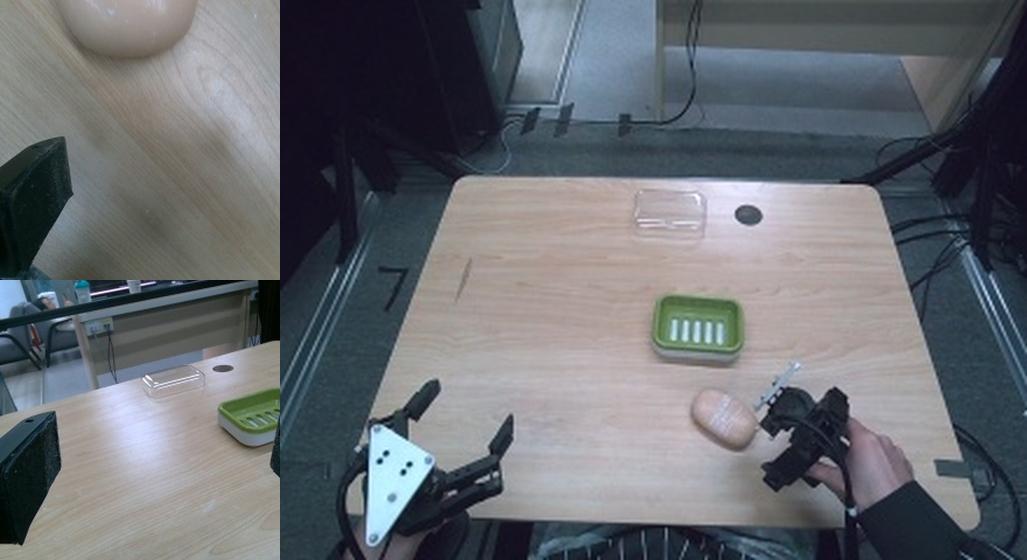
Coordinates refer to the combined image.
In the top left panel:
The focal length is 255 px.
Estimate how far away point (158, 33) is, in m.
0.10
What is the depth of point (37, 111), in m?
0.11
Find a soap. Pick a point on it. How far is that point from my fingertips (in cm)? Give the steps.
Where the fingertips would meet: at (189, 154), depth: about 11.2 cm
Soap: at (127, 22), depth: about 9.1 cm
Ahead = object depth - fingertip depth = 9.1 - 11.2 = -2.1 cm
Right of the fingertips: about -2.4 cm
Down from the fingertips: about -4.9 cm
Distance = sqrt(ahead^2 + right^2 + down^2) = sqrt((-2.1)^2 + (-2.4)^2 + (-4.9)^2) = 5.8 cm
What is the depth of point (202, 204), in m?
0.13
